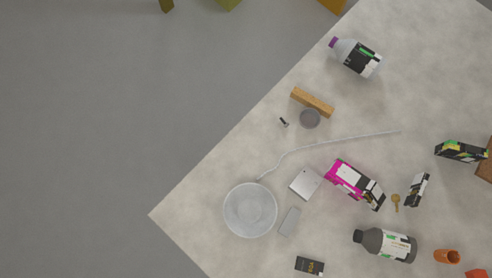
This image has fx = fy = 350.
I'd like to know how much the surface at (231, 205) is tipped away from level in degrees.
47

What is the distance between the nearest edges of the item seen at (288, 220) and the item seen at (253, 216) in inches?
1.1

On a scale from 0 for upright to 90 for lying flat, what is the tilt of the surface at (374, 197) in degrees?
47

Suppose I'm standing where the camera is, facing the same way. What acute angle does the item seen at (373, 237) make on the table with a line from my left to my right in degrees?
15

